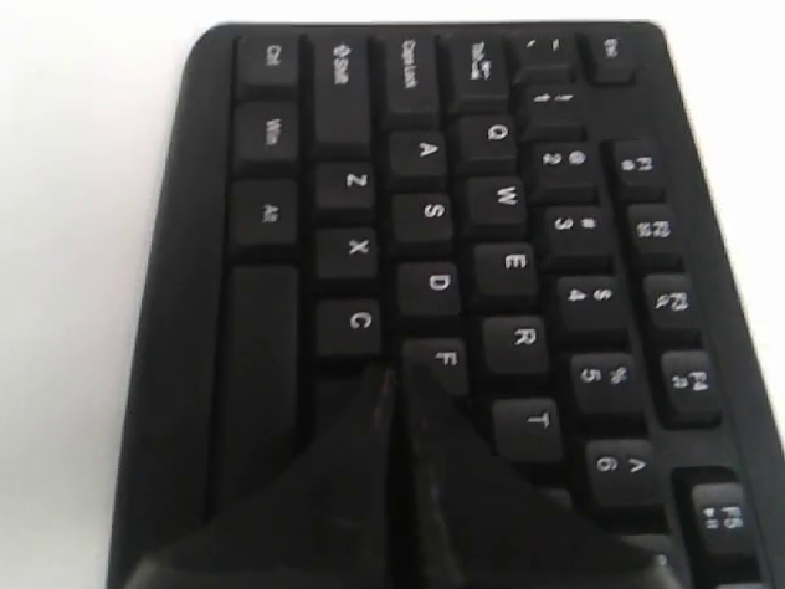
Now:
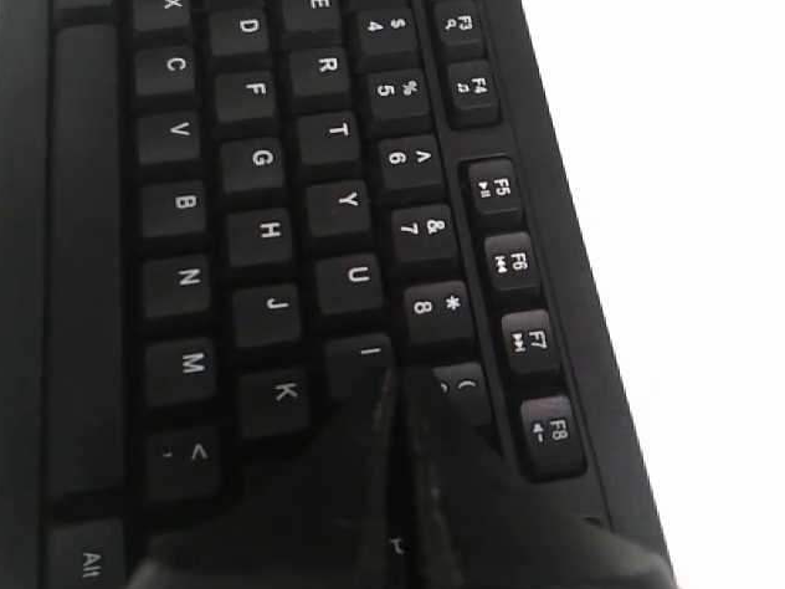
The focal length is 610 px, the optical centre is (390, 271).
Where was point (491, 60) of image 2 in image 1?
[703, 346]
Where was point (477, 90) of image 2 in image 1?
[692, 387]
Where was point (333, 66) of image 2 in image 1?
[529, 339]
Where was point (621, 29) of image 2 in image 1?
out of view
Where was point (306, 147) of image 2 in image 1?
[499, 440]
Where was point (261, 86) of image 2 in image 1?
[450, 357]
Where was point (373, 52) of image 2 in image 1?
[574, 328]
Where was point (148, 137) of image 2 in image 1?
[325, 410]
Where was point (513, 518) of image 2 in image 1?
on the gripper
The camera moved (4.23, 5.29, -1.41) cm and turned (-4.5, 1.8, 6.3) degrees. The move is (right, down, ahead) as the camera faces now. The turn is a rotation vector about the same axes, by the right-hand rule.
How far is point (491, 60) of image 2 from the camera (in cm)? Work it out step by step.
Match in image 1: (703, 346)
Lens distortion: small
Corrected for the turn = (703, 346) rotated by (4.5, -1.8, -6.3) degrees = (681, 264)
Shift in y = 264 − 60 = 204 px
Pixels from centre = 264 − 271 = -7 px
Depth = (focal length × move down − pixels from centre × move ahead) ÷ shift = (610 × 5.29 − (-7) × (-1.41)) ÷ 204 = (3226.9 − 9.87) ÷ 204 = 3217.03 ÷ 204 = 15.8 cm
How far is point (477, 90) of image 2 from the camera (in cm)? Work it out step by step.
Match in image 1: (692, 387)
Lens distortion: small
Corrected for the turn = (692, 387) rotated by (4.5, -1.8, -6.3) degrees = (674, 305)
Shift in y = 305 − 90 = 215 px
Pixels from centre = 305 − 271 = 34 px
Depth = (focal length × move down − pixels from centre × move ahead) ÷ shift = (610 × 5.29 − 34 × (-1.41)) ÷ 215 = (3226.9 − (-47.94)) ÷ 215 = 3274.84 ÷ 215 = 15.2 cm
